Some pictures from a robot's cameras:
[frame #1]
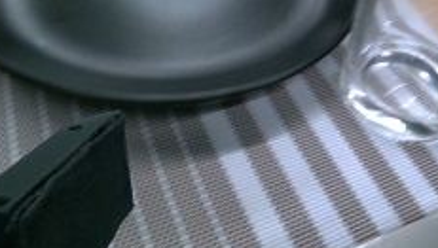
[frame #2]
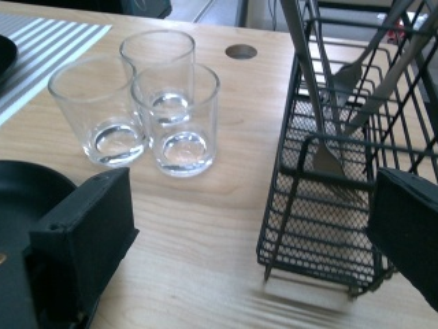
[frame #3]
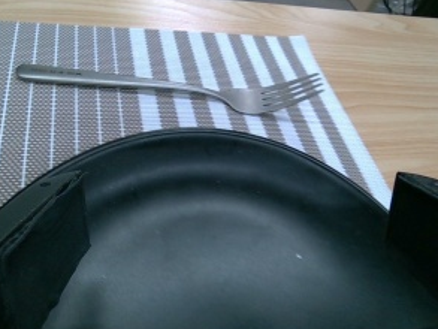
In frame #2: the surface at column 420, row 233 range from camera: 3 inches
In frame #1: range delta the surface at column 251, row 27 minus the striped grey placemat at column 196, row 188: 2 inches
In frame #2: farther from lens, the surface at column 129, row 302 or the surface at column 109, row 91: The surface at column 109, row 91
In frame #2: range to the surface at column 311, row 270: 8 inches
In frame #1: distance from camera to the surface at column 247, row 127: 7 inches
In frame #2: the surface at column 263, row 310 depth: 8 inches
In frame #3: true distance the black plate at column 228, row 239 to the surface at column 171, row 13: 8 inches
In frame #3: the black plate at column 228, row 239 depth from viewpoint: 6 inches
